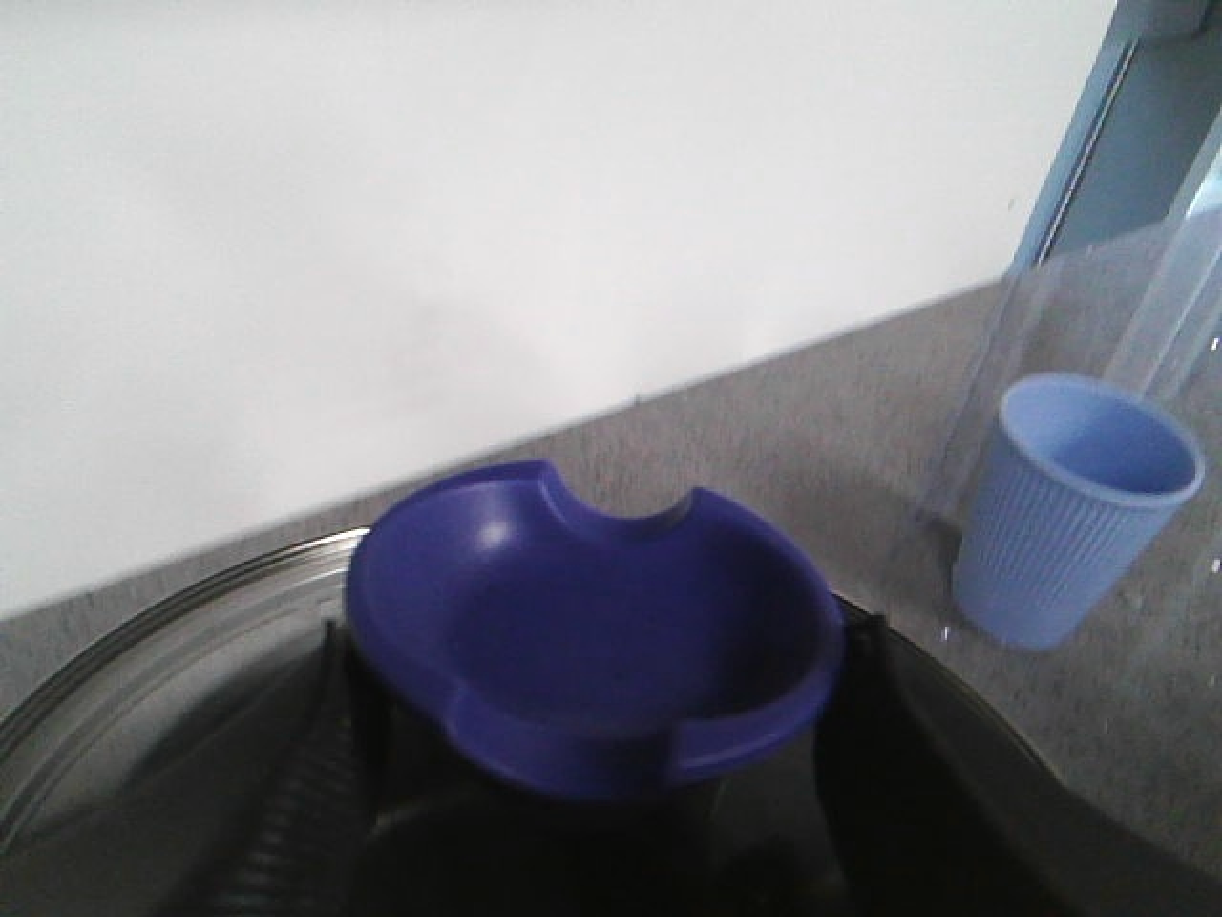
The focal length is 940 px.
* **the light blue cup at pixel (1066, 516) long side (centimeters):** 12.1
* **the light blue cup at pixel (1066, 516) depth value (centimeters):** 38.3
